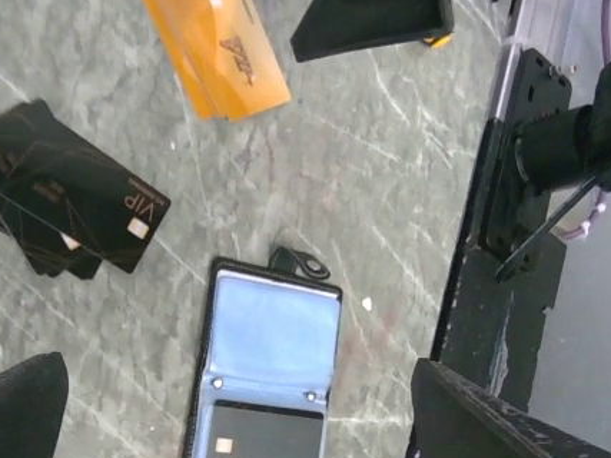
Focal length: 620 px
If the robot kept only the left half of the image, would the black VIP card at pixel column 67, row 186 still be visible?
Yes.
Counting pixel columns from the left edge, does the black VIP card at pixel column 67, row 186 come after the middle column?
No.
